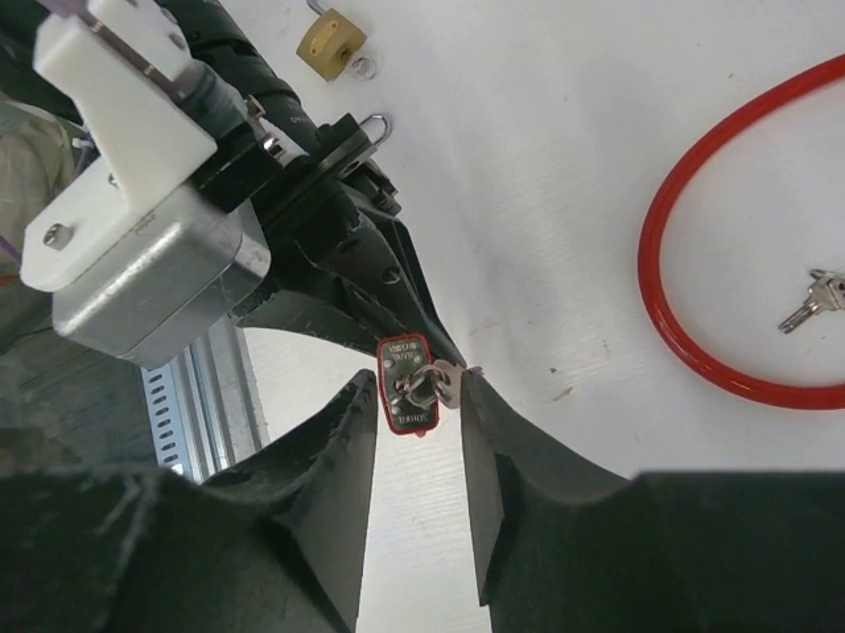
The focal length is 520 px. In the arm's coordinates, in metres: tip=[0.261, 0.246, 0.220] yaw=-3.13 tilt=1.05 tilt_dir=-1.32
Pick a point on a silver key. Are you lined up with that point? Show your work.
Silver key: pixel (823, 297)
Where the gripper would land if lowered vertically: (541, 381)
Gap right in the image: about 0.155 m
Gap up in the image: about 0.046 m
Image right, in the arm's axes = (cos(yaw), sin(yaw)) = (cos(-3.13), sin(-3.13)) = (-1.000, -0.012)
Image up, in the arm's axes = (-sin(yaw), cos(yaw)) = (0.012, -1.000)
Move = gap right * image right + gap up * image up = 0.155 * (-1.000, -0.012) + 0.046 * (0.012, -1.000) = (-0.154, -0.048) m
Target = tip + move = (0.261, 0.246) + (-0.154, -0.048) = (0.107, 0.198) m
Length of the move = sqrt((-0.154)^2 + (-0.048)^2) = 0.161 m
Lined up (within 0.02 m)? 0.161 >= 0.02, so no
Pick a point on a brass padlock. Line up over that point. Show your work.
Brass padlock: pixel (333, 40)
Where the gripper would land if lowered vertically: (541, 381)
Gap right in the image: about -0.154 m
Gap up in the image: about 0.271 m
Image right, in the arm's axes = (cos(yaw), sin(yaw)) = (cos(-3.13), sin(-3.13)) = (-1.000, -0.012)
Image up, in the arm's axes = (-sin(yaw), cos(yaw)) = (0.012, -1.000)
Move = gap right * image right + gap up * image up = -0.154 * (-1.000, -0.012) + 0.271 * (0.012, -1.000) = (0.157, -0.269) m
Target = tip + move = (0.261, 0.246) + (0.157, -0.269) = (0.418, -0.023) m
Length of the move = sqrt(0.157^2 + (-0.269)^2) = 0.311 m
Lined up before the move (within 0.02 m)? 0.311 >= 0.02, so no
